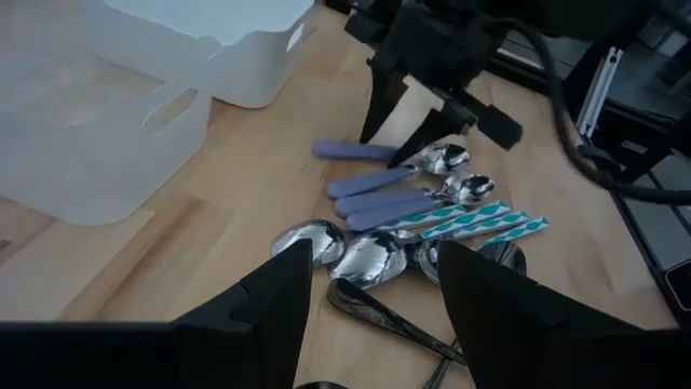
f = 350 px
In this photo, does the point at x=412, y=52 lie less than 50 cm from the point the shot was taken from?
Yes
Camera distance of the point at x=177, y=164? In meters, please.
Its depth is about 0.258 m.
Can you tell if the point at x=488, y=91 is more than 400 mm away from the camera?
Yes
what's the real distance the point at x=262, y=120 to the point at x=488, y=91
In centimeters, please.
It's about 39.0 cm.
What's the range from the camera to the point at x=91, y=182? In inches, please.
The depth is 7.6 in.
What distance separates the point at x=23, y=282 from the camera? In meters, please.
It's roughly 0.179 m from the lens.
